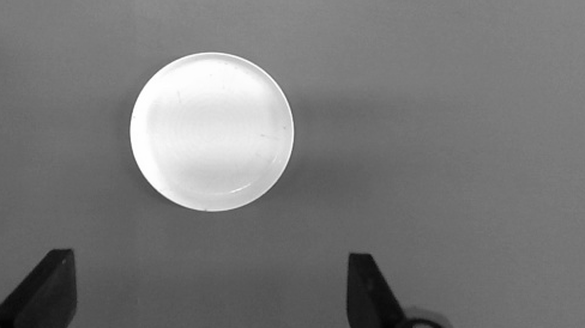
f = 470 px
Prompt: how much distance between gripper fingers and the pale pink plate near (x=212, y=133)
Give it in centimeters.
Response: 38

